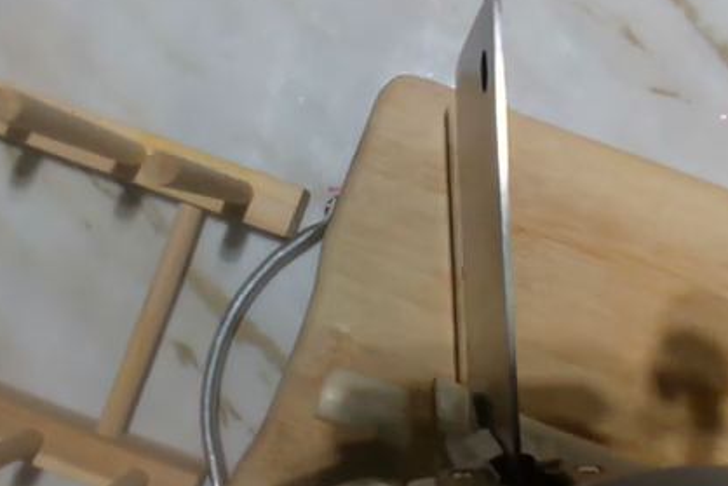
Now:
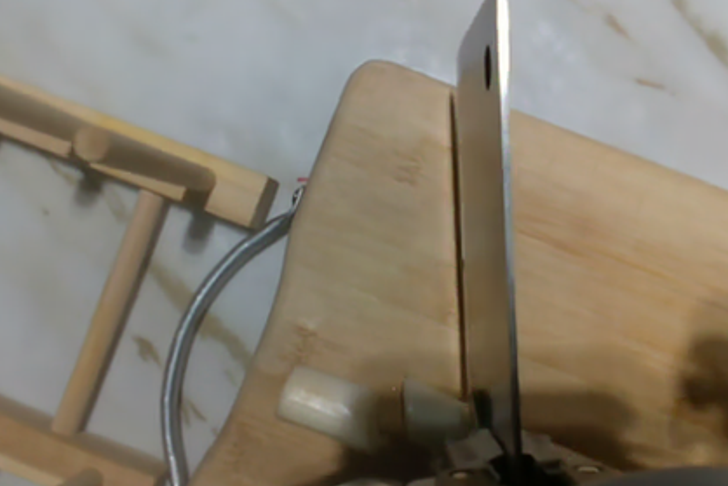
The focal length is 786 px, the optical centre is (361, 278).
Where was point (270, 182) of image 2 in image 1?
[304, 193]
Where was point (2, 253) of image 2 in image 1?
[45, 265]
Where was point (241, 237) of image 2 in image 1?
[275, 246]
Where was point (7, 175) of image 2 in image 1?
[50, 190]
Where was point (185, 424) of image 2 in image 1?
[223, 424]
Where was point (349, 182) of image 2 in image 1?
[379, 191]
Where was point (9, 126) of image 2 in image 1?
[56, 145]
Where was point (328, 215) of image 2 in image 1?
[360, 223]
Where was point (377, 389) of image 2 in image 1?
[409, 387]
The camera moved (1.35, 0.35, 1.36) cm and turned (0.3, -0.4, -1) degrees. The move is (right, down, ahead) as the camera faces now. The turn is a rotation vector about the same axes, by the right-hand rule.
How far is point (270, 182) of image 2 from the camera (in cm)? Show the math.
Match in image 1: (304, 193)
Lens distortion: small
With the camera's turn undone = (304, 193) rotated by (-0.3, 0.4, 1) degrees = (311, 196)
Parallax in x = 311 - 270 = 41 px
Pixels from centre = 311 - 361 = -50 px
Depth = (focal length * move right - pixels from centre * move ahead) / parallax = (786 * 1.35 - (-50) * 1.36) / 41 = (1061.1 - (-68)) / 41 = 1129.1 / 41 = 27.5 cm
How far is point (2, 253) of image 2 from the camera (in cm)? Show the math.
Match in image 1: (45, 265)
Lens distortion: small
With the camera's turn undone = (45, 265) rotated by (-0.3, 0.4, 1) degrees = (52, 264)
Parallax in x = 52 - 2 = 50 px
Pixels from centre = 52 - 361 = -309 px
Depth = (focal length * move right - pixels from centre * move ahead) / parallax = (786 * 1.35 - (-309) * 1.36) / 50 = (1061.1 - (-420.24)) / 50 = 1481.34 / 50 = 29.6 cm
